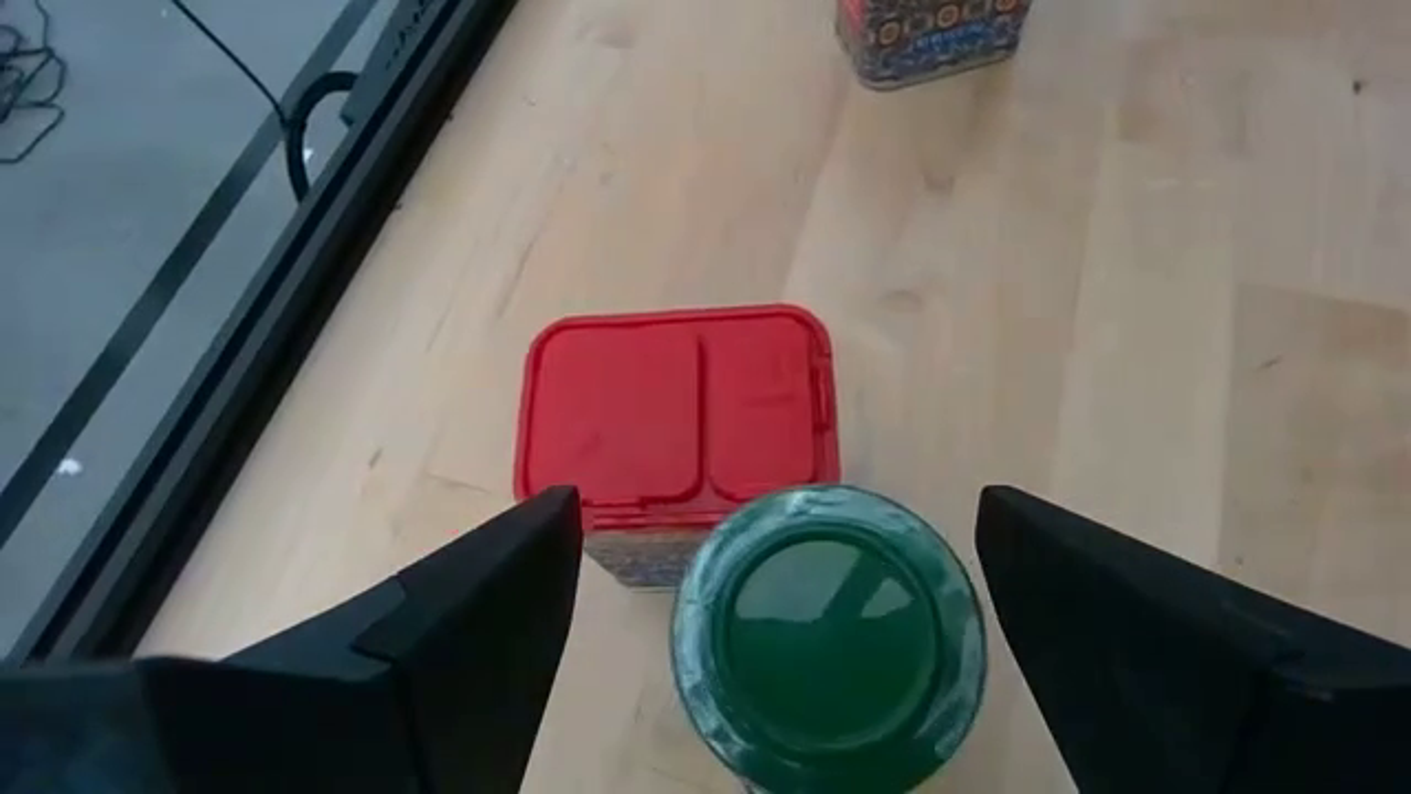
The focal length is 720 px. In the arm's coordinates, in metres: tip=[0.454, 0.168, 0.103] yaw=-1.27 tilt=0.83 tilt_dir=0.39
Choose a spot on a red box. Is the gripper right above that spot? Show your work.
Red box: pixel (671, 431)
Spot straight below the gripper: (777, 528)
Gap right in the image ≈ -0.021 m
Gap up in the image ≈ 0.027 m
Image right, in the arm's axes = (cos(yaw), sin(yaw)) = (cos(-1.27), sin(-1.27)) = (0.296, -0.955)
Image up, in the arm's axes = (-sin(yaw), cos(yaw)) = (0.955, 0.296)
Move = gap right * image right + gap up * image up = -0.021 * (0.296, -0.955) + 0.027 * (0.955, 0.296) = (0.020, 0.028) m
Target = tip + move = (0.454, 0.168) + (0.020, 0.028) = (0.474, 0.196) m
Length of the move = sqrt(0.020^2 + 0.028^2) = 0.034 m
Lined up (within 0.02 m)? 0.034 >= 0.02, so no
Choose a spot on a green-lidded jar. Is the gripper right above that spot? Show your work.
Green-lidded jar: pixel (827, 636)
Spot straight below the gripper: (777, 528)
Gap right in the image ≈ 0.006 m
Gap up in the image ≈ -0.017 m
Image right, in the arm's axes = (cos(yaw), sin(yaw)) = (cos(-1.27), sin(-1.27)) = (0.296, -0.955)
Image up, in the arm's axes = (-sin(yaw), cos(yaw)) = (0.955, 0.296)
Move = gap right * image right + gap up * image up = 0.006 * (0.296, -0.955) + (-0.017) * (0.955, 0.296) = (-0.014, -0.011) m
Target = tip + move = (0.454, 0.168) + (-0.014, -0.011) = (0.440, 0.157) m
Length of the move = sqrt((-0.014)^2 + (-0.011)^2) = 0.018 m
Lined up (within 0.02 m)? 0.018 < 0.02, so yes
